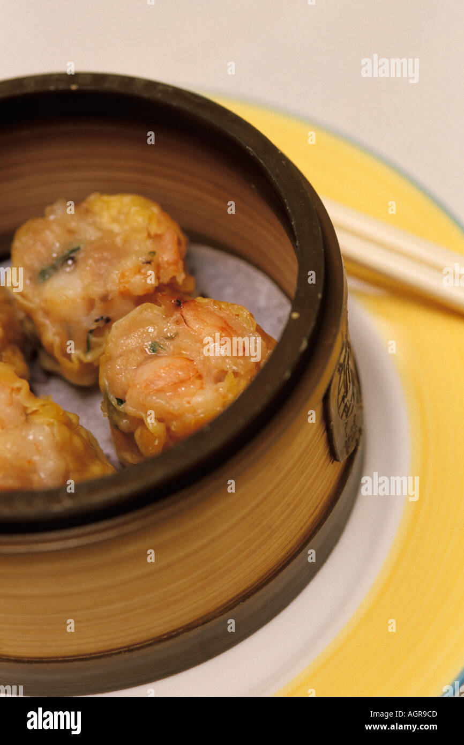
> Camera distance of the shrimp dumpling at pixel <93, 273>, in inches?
I'd estimate 11.3 in.
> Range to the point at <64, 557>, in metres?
0.232 m from the camera.
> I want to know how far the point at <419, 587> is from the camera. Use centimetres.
The point at <419, 587> sits about 26.7 cm away.
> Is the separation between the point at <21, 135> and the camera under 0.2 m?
no
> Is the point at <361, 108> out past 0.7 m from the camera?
no
